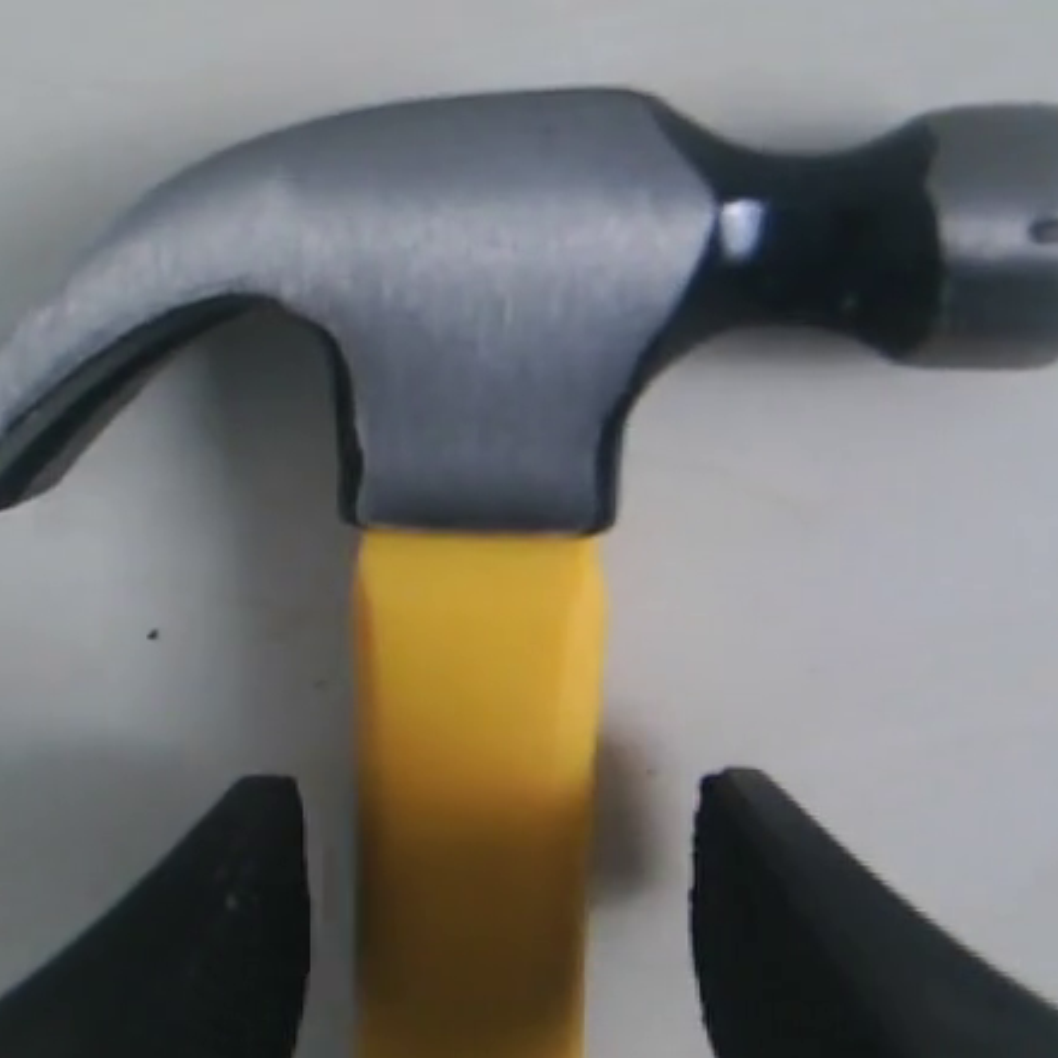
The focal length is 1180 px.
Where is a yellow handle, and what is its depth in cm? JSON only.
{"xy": [479, 626], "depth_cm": 10.7}
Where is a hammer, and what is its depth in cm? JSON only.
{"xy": [501, 258], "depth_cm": 9.9}
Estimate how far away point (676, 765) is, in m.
0.132
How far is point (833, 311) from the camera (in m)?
0.104
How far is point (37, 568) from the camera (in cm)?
13.9
